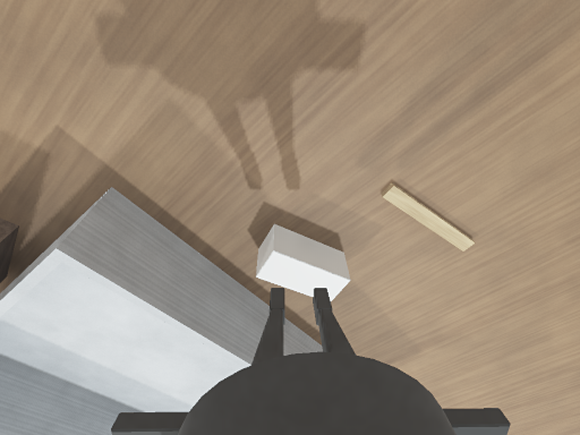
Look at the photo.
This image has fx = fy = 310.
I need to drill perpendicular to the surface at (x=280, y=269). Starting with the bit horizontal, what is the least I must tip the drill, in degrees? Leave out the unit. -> 90
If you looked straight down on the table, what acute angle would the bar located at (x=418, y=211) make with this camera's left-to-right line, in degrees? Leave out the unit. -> 35
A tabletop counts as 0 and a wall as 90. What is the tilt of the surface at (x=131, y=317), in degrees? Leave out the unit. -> 0
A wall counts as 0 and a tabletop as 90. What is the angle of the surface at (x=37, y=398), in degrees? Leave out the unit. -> 0
